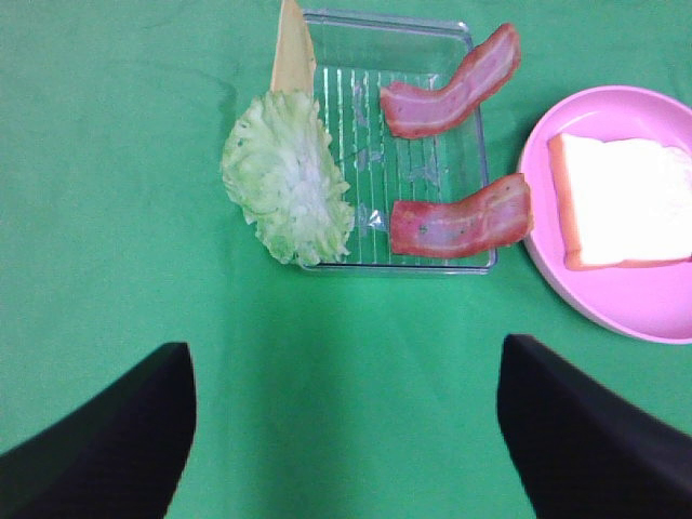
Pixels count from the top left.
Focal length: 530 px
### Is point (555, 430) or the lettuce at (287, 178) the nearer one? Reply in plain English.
It looks like point (555, 430) is nearer.

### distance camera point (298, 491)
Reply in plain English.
Estimated at 0.336 m.

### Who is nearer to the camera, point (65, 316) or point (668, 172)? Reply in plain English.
Looks like point (65, 316).

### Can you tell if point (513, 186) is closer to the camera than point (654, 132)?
Yes.

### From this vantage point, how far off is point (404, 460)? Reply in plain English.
Its depth is about 0.354 m.

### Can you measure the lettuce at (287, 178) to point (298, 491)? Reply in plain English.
Close to 0.196 m.

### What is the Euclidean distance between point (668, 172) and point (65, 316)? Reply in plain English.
Best guess: 0.456 m.

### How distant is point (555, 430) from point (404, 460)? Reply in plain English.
About 0.283 m apart.

